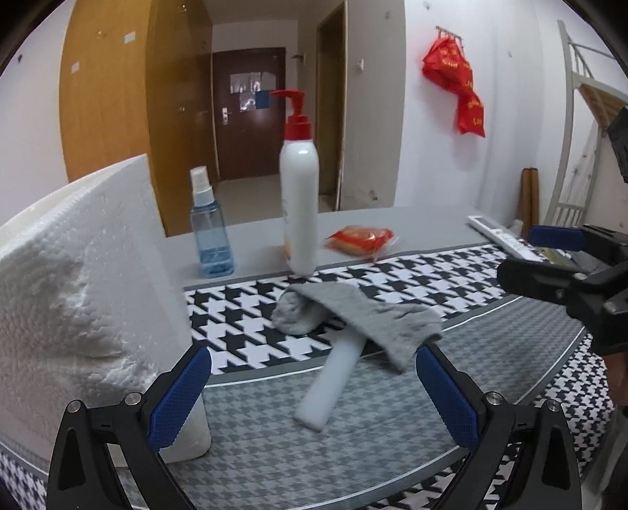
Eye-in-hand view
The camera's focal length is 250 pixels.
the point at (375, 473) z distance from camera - 11 cm
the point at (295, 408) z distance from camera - 15 cm
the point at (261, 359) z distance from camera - 19 cm
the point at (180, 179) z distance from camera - 150 cm
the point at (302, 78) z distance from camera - 267 cm
